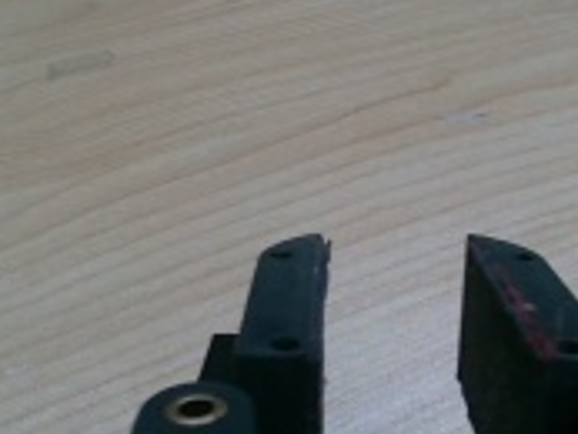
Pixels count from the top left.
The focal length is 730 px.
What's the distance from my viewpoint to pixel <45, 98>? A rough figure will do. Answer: Roughly 226 mm.
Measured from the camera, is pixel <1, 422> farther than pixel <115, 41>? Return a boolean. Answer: false
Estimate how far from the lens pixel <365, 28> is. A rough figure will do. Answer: Maybe 277 mm.
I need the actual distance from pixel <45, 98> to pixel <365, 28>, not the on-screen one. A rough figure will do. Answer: Somewhere around 120 mm.
